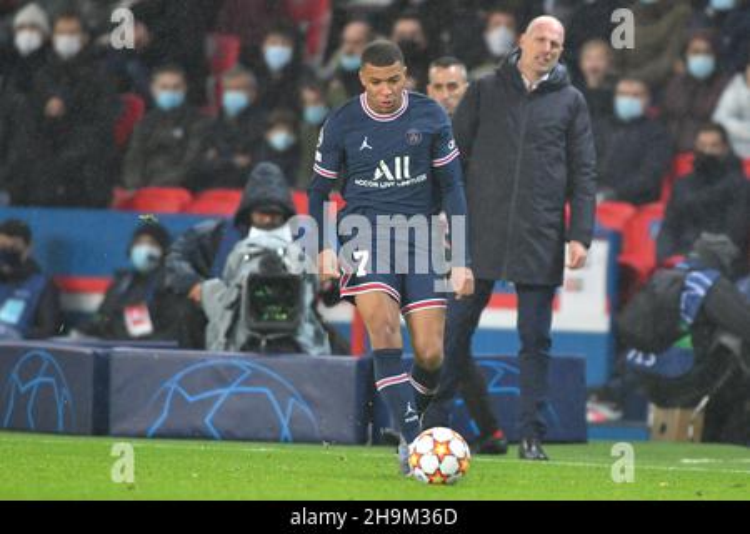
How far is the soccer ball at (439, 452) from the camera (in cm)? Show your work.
Opposite edges: (408, 456), (471, 456)
True span ≈ 26.5 cm
Span in the image = 471 - 408 = 63 px
Focal length ≈ 2130 px
Distance = focal length · true span / span in the image = 2130 · 26.5 / 63 = 896.0 cm
